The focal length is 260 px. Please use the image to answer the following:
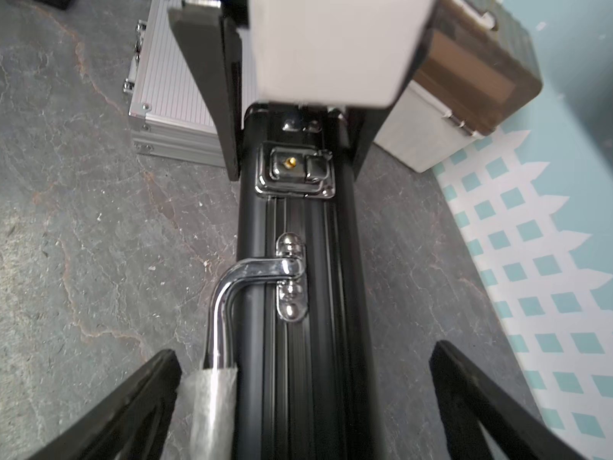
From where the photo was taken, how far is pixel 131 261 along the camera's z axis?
27.0cm

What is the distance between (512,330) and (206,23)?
656mm

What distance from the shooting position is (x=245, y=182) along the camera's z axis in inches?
5.19

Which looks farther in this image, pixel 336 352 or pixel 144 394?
pixel 336 352

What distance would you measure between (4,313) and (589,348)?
75.5cm

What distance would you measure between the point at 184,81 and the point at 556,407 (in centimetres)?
76.6

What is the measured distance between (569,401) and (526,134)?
17.12 inches

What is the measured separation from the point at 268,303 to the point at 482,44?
0.418 meters

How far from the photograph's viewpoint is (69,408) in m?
0.217

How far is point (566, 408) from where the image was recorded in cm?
46.5

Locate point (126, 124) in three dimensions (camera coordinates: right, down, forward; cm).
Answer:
(-22.7, -12.3, 31.3)

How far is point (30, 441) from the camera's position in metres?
0.203

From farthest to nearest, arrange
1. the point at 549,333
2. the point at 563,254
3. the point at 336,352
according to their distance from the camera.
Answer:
the point at 549,333 → the point at 563,254 → the point at 336,352

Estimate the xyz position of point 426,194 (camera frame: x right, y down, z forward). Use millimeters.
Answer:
(241, -67, 526)

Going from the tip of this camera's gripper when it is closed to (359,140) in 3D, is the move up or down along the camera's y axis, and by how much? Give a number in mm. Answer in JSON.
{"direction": "up", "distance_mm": 93}

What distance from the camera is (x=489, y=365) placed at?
1.461 ft

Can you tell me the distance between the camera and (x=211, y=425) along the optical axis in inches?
3.41

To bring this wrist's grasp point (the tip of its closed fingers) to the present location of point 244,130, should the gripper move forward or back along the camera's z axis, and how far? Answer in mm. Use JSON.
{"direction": "forward", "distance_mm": 46}

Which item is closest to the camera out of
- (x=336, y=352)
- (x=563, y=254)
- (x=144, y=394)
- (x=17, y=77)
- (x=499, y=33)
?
(x=144, y=394)

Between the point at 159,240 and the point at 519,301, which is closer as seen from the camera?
the point at 159,240

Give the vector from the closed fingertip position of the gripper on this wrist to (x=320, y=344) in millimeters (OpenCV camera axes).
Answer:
(7, -6, 8)

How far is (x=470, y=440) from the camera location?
0.264 feet

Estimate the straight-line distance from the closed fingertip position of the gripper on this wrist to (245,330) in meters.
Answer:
0.026

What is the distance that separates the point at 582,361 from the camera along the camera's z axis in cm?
43.8

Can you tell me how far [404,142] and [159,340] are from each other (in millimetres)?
466

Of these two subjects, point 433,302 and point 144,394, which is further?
point 433,302

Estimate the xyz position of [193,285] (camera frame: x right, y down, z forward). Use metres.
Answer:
(-0.128, 0.058, 0.289)
